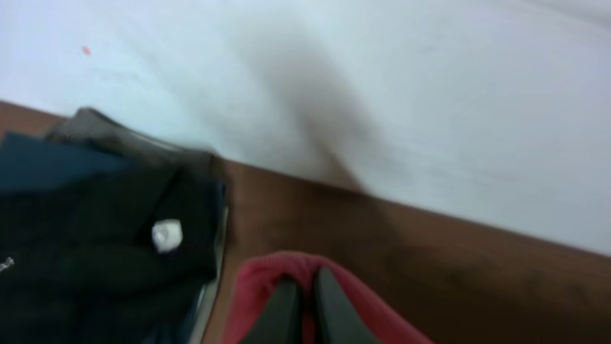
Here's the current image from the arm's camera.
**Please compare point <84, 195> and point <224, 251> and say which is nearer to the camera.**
point <84, 195>

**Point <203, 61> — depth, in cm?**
about 33.6 cm

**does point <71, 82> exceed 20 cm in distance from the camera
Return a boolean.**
true

